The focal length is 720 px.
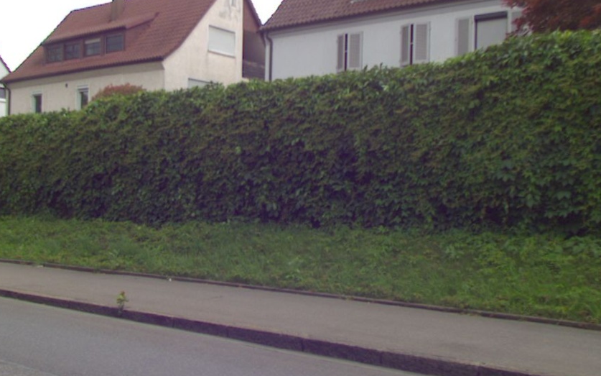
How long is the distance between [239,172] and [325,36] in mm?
13339

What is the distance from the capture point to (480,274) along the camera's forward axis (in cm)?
1003

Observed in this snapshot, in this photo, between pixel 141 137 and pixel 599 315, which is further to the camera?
pixel 141 137

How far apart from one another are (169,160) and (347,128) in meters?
4.49

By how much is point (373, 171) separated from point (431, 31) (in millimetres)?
12725

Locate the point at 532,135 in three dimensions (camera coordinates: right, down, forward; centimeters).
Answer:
(334, -75, 1089)

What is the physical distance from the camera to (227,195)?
14.6 meters

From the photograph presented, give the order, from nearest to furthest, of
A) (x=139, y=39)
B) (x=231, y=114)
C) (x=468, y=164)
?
(x=468, y=164), (x=231, y=114), (x=139, y=39)

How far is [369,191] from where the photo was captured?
12.6 metres

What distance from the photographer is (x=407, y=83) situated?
12.2m

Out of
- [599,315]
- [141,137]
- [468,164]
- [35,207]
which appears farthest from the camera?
[35,207]

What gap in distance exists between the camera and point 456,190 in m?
11.6

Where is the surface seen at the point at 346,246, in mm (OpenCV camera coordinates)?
(722, 941, 11901)

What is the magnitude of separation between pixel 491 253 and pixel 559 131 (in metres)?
1.96

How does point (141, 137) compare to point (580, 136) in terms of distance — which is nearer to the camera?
point (580, 136)

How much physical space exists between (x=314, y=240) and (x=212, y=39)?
23.3 meters

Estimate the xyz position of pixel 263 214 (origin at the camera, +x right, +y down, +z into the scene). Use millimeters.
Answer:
(-742, 506, 14089)

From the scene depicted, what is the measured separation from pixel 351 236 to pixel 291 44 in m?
16.4

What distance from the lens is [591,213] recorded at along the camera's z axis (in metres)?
10.5

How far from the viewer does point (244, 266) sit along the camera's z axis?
1199 cm

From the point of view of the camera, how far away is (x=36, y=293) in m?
10.6

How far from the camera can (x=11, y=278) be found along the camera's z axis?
41.1 ft

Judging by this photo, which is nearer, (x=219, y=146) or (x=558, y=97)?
(x=558, y=97)
